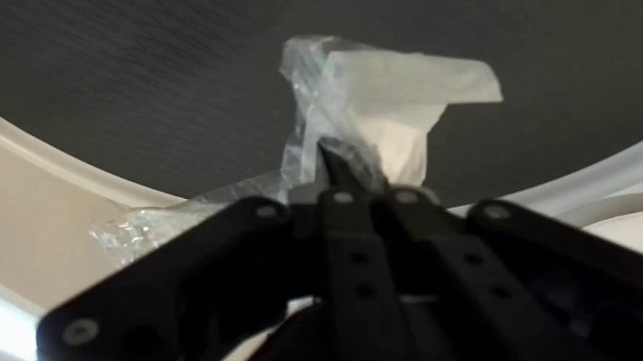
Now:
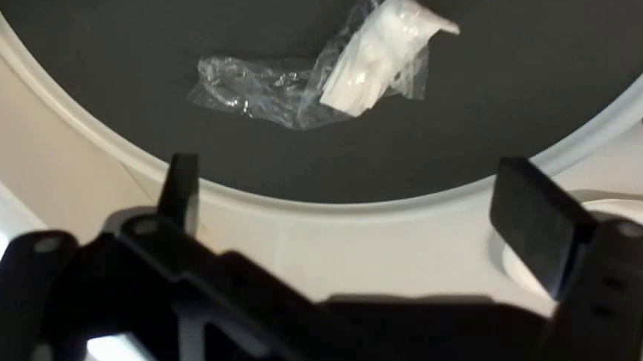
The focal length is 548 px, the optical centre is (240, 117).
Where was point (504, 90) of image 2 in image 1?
[556, 95]
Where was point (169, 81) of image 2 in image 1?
[108, 99]
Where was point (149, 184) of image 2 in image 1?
[111, 209]
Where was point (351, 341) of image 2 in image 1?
on the gripper
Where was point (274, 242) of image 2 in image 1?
hidden
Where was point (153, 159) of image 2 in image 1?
[108, 185]
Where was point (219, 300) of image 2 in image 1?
on the gripper
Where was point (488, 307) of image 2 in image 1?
on the gripper
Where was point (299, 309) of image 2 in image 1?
on the gripper
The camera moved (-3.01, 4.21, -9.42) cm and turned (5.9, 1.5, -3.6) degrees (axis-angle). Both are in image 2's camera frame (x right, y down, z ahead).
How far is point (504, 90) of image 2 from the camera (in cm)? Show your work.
In image 1: (556, 95)
Lens distortion: small
With the camera's turn undone = (556, 95) rotated by (-5.9, -1.5, 3.6) degrees = (537, 171)
Shift in y = 171 - 90 = 81 px
Pixels from centre = 171 - 117 = 54 px
Depth = (focal length * move down - pixels from centre * move ahead) / shift = (548 * 4.21 - 54 * (-9.42)) / 81 = (2307.08 - (-508.68)) / 81 = 2815.76 / 81 = 34.8 cm
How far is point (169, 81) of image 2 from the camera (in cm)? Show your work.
In image 1: (108, 99)
Lens distortion: small
With the camera's turn undone = (108, 99) rotated by (-5.9, -1.5, 3.6) degrees = (92, 147)
Shift in x = 92 - 169 = -77 px
Pixels from centre = 92 - 240 = -148 px
Depth = (focal length * move right - pixels from centre * move ahead) / shift = (548 * (-3.01) - (-148) * (-9.42)) / (-77) = (-1649.48 - 1394.16) / (-77) = -3043.64 / (-77) = 39.5 cm
